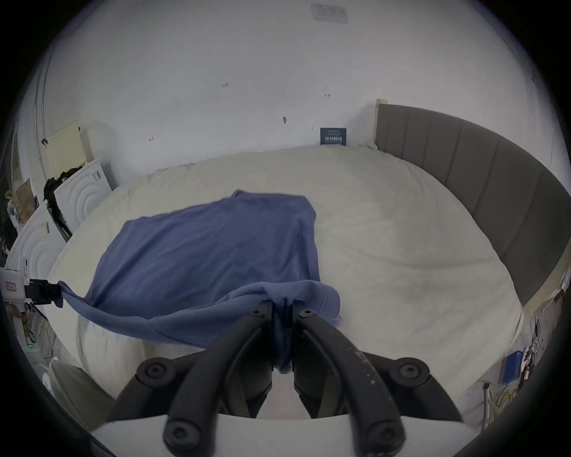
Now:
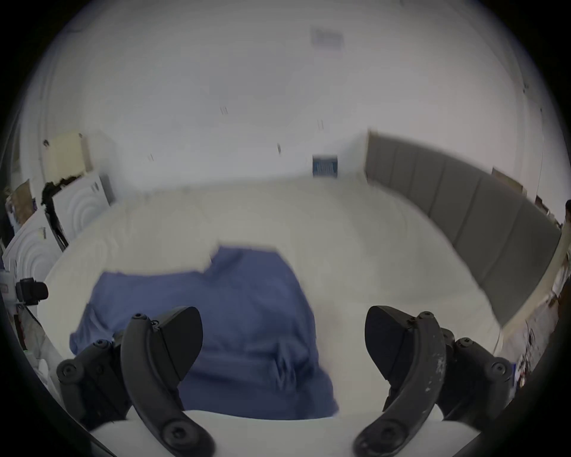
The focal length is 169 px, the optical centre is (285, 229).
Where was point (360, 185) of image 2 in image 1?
[371, 155]
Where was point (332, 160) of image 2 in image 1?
[341, 132]
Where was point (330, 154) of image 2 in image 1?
[339, 127]
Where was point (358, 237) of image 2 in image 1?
[373, 202]
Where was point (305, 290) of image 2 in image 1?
[317, 256]
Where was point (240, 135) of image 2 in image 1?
[243, 107]
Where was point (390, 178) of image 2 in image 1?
[403, 147]
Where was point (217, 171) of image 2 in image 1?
[220, 145]
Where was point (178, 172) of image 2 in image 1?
[180, 150]
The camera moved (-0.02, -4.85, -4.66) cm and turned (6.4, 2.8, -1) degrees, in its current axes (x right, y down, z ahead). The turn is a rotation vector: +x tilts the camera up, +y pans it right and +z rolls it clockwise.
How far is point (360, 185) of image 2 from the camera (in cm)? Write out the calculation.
Same point in image 1: (371, 155)
Lens distortion: too large to triangulate
Depth ≈ 88.5 cm
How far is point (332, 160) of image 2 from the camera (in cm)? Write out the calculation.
Same point in image 1: (341, 132)
Lens distortion: too large to triangulate
Depth ≈ 107.8 cm
